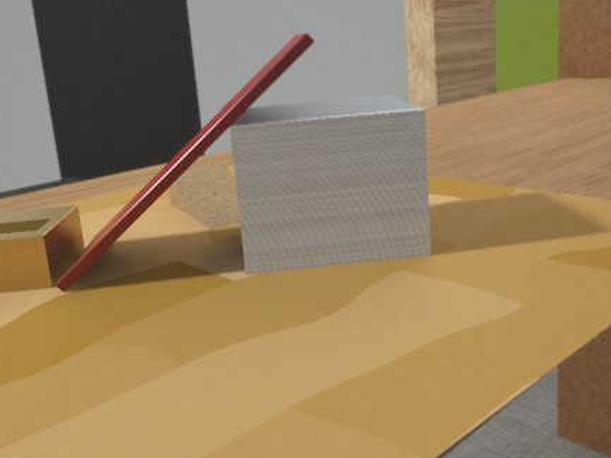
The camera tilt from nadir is 74 degrees.
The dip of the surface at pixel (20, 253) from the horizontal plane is 90 degrees.
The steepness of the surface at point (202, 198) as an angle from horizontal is 15 degrees.
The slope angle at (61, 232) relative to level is 89 degrees.
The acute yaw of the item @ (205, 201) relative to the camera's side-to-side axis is 63 degrees.
